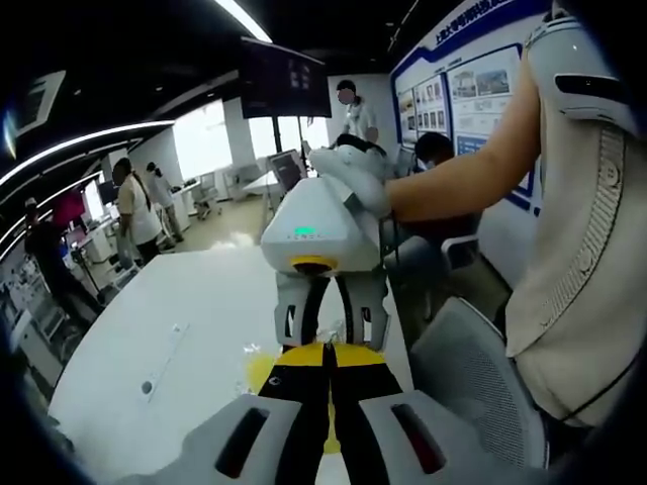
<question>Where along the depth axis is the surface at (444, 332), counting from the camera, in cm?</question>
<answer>30.4 centimeters.</answer>
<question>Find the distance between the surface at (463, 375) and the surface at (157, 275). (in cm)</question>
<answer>114.0 centimeters.</answer>
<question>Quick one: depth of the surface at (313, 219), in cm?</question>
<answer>11.4 centimeters.</answer>
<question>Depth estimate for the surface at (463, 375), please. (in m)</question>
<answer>0.239 meters.</answer>
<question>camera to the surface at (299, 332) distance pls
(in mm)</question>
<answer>161 millimeters.</answer>
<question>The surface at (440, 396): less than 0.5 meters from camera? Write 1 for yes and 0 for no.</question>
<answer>1</answer>
